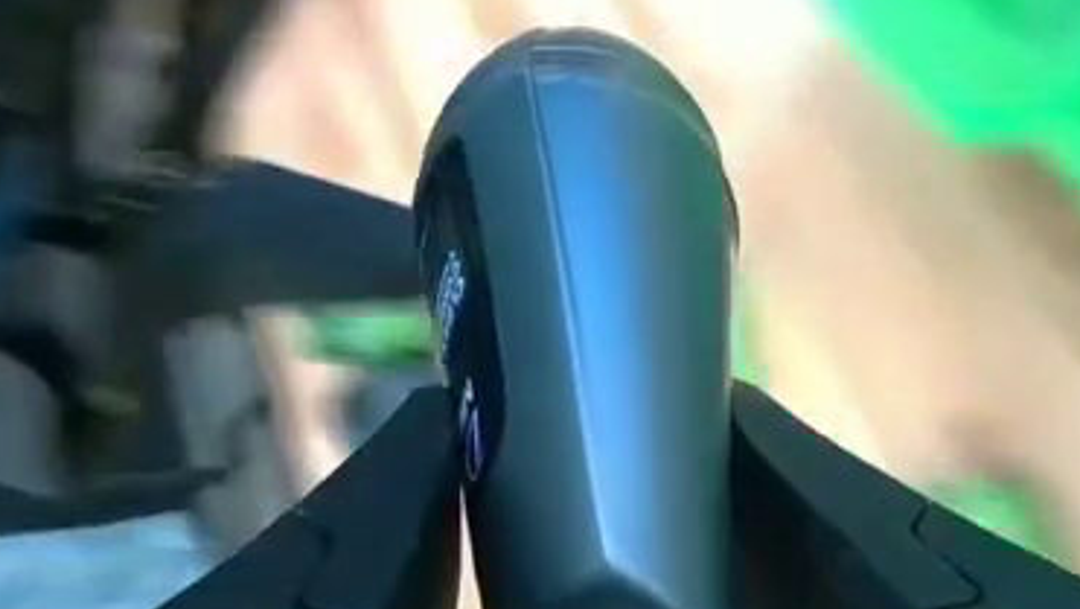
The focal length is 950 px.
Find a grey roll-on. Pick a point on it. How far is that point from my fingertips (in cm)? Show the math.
Where the fingertips would meet: at (596, 439), depth ≈ 10.9 cm
Grey roll-on: at (574, 196), depth ≈ 9.8 cm
Ahead = object depth - fingertip depth = 9.8 - 10.9 = -1.1 cm
Right of the fingertips ≈ -0.3 cm
Down from the fingertips ≈ -2.7 cm
Straight-line distance = √(ahead² + right² + down²) = √((-1.1)² + (-0.3)² + (-2.7)²) = 2.9 cm
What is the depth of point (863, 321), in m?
0.279
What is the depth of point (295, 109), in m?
0.553
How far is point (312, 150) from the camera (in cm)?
53.5
